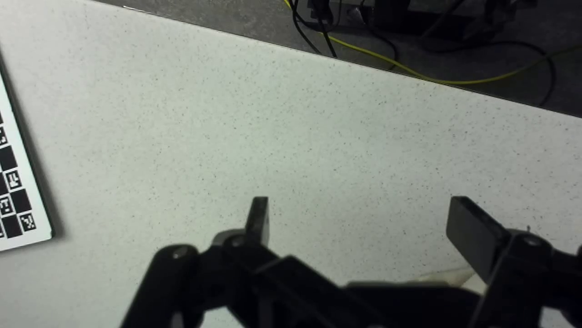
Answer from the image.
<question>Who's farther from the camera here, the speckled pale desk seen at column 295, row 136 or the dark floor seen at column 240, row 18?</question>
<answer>the dark floor</answer>
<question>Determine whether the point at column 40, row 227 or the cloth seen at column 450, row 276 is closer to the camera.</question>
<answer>the cloth seen at column 450, row 276</answer>
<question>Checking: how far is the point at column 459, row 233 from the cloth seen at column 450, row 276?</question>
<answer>0.247 metres</answer>
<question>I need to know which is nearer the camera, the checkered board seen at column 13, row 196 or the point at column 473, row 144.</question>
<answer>the point at column 473, row 144</answer>
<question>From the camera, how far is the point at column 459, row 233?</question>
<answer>0.149 metres</answer>
